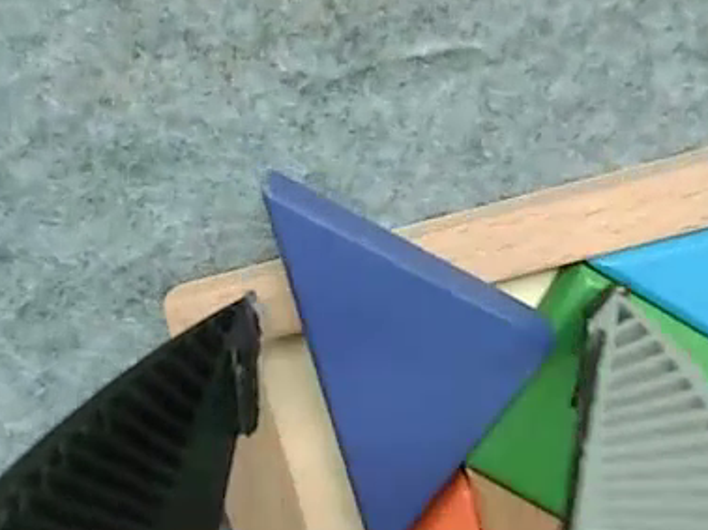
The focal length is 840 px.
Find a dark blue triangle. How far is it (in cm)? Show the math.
Pixel: (424, 349)
Opposite edges: (317, 367), (521, 305)
Apparent span = sqrt((521 - 317)^2 + (367 - 305)^2) = 213 px
Real span: about 3.1 cm
Distance from the camera = focal length * real span / apparent span = 840 * 3.1 / 213 = 12.2 cm
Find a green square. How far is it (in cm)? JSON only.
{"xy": [529, 450], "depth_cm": 12.8}
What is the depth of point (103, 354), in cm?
13.7
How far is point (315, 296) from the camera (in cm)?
12.1
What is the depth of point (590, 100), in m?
0.128
